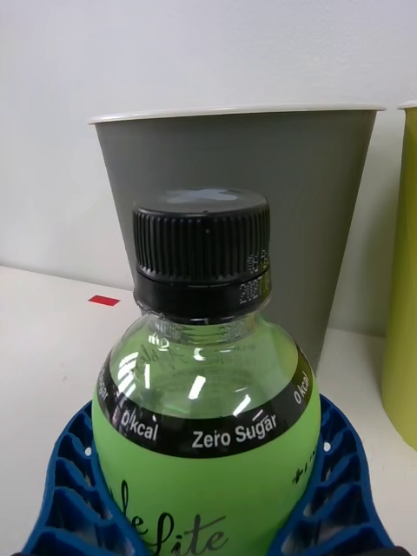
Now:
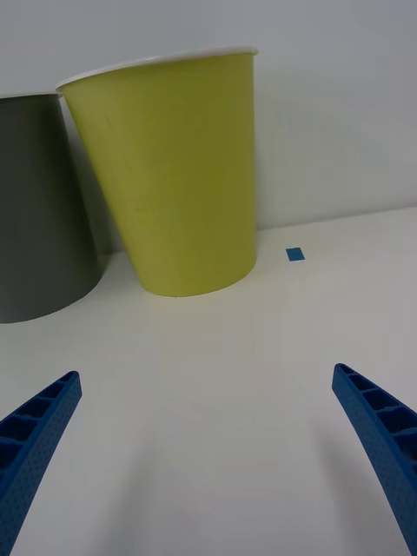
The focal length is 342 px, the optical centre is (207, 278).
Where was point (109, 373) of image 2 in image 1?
out of view
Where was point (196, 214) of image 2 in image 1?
out of view
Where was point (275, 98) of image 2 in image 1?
out of view
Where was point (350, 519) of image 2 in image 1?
out of view
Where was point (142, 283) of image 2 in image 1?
[398, 423]
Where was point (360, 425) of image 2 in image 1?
on the gripper
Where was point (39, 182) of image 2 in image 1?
[317, 245]
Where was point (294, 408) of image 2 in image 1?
out of view
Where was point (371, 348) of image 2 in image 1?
out of view
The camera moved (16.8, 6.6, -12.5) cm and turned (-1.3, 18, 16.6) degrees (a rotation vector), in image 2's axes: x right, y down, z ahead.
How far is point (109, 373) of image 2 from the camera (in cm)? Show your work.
In image 1: out of view, so can't triangulate
Estimated depth ≈ 30.0 cm
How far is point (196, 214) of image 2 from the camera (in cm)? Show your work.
In image 1: out of view, so can't triangulate
Estimated depth ≈ 34.8 cm
